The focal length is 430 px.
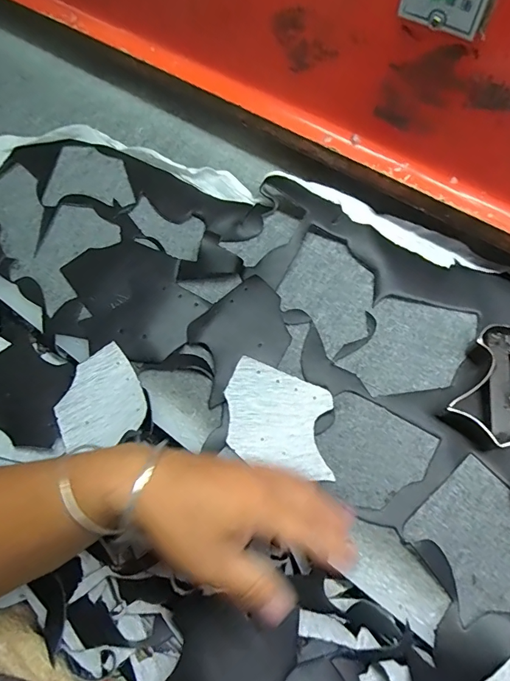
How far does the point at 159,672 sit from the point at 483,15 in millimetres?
543

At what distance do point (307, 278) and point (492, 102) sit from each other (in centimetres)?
21.9

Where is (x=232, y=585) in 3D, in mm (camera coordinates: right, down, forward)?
(-13, 144, 254)

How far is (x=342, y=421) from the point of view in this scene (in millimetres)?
408

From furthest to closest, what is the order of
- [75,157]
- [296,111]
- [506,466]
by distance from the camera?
[75,157], [296,111], [506,466]

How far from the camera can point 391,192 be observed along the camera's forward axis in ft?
1.438

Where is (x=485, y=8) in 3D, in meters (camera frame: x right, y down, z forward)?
(0.156, -0.225, 0.291)

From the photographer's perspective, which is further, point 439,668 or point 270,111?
point 270,111

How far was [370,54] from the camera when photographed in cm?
36.7

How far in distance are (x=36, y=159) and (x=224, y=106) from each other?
24.7 centimetres

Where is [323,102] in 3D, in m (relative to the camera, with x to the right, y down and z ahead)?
(0.068, -0.236, 0.428)

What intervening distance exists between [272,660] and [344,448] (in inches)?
6.96

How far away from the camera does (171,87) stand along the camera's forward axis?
1.794 ft

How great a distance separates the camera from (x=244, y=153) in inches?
20.82

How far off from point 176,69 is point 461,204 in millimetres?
353

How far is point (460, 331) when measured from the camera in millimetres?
435

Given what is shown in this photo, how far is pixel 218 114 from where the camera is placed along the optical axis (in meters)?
0.533

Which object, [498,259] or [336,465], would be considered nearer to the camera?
[336,465]

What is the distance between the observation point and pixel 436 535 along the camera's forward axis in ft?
1.202

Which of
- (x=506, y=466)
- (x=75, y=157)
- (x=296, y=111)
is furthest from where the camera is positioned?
(x=75, y=157)

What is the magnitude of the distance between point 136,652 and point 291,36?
0.547m

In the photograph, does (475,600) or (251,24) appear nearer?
(475,600)

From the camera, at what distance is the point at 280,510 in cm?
26.4
